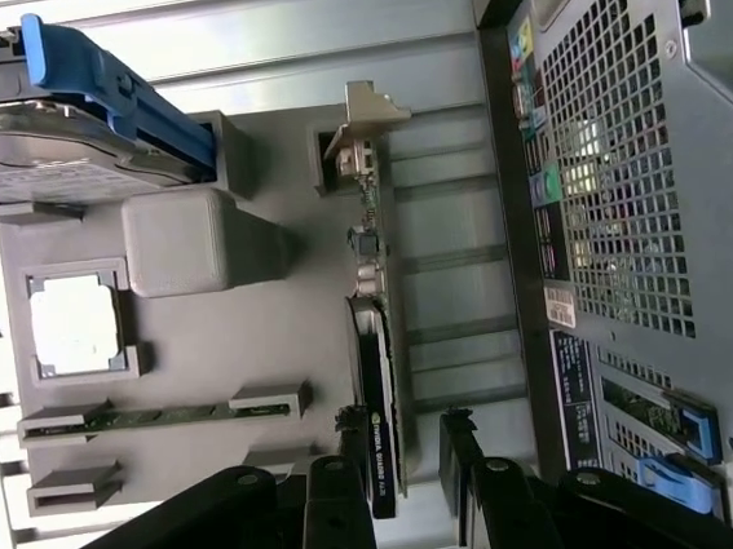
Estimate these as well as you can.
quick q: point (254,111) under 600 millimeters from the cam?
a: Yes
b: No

a

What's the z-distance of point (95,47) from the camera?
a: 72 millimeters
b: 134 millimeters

b

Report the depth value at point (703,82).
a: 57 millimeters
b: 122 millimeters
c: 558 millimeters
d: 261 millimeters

b

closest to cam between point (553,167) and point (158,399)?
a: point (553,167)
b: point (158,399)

a

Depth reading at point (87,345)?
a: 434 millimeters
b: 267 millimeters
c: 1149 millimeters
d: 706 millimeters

b

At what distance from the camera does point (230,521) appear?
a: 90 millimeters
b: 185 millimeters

a

